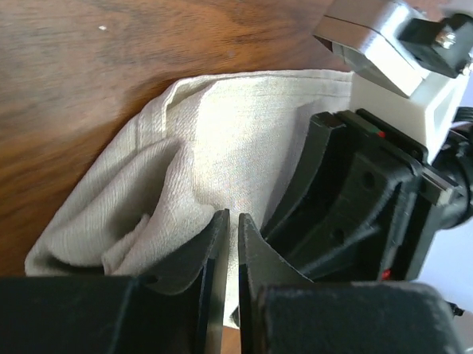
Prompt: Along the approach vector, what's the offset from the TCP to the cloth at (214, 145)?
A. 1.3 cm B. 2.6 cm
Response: B

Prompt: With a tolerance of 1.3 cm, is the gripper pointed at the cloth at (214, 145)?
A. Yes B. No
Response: B

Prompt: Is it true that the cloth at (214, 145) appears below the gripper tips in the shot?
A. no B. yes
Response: A

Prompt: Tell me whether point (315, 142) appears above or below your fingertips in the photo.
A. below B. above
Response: B

